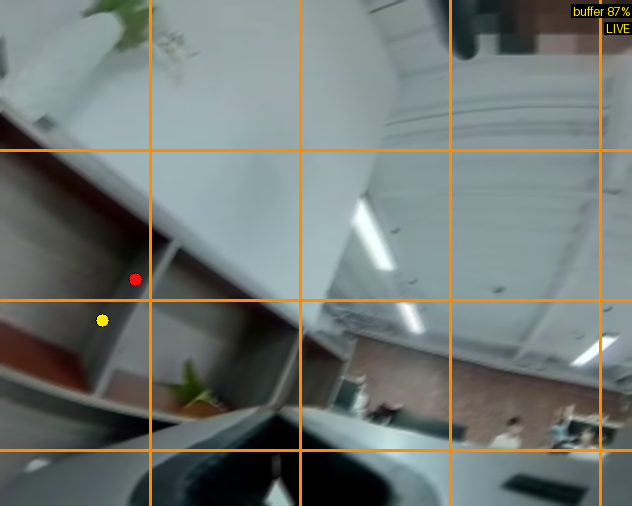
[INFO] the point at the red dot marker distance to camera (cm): 27.2
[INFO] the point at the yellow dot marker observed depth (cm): 26.7
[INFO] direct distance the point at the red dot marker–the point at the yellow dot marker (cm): 8.5
